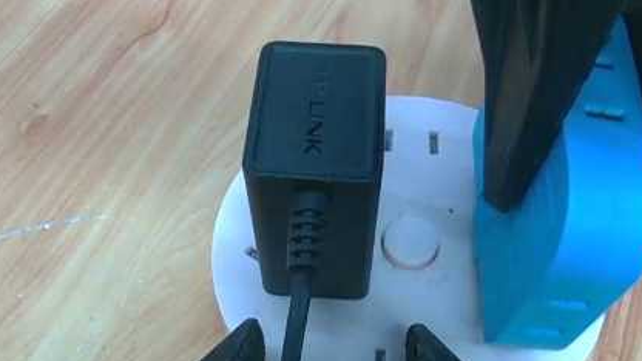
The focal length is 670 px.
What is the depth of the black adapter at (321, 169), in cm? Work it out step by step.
Actual size ≈ 2.5 cm
Edge pixels: (242, 164), (379, 174)
Size in the image = √((379 − 242)² + (174 − 164)²) = 137 px
Depth = focal length × actual size ÷ size in the image = 670 × 2.5 ÷ 137 = 12.2 cm
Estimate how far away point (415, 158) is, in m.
0.181
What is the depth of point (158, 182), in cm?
21.3
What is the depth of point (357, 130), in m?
0.124
